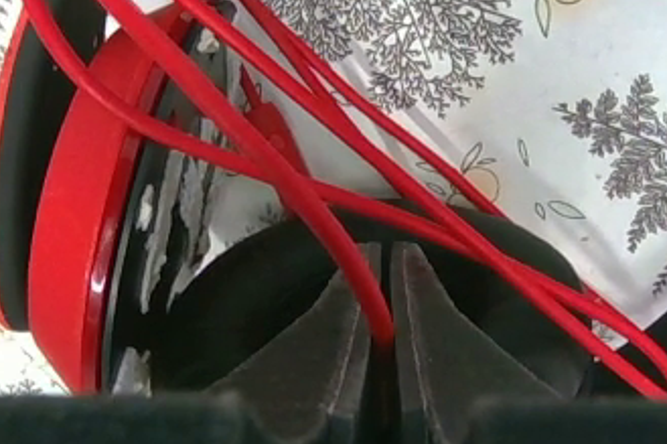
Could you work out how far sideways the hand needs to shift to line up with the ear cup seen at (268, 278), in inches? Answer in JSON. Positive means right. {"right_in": -1.0}
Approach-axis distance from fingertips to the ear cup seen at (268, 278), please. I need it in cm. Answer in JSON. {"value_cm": 0.8}
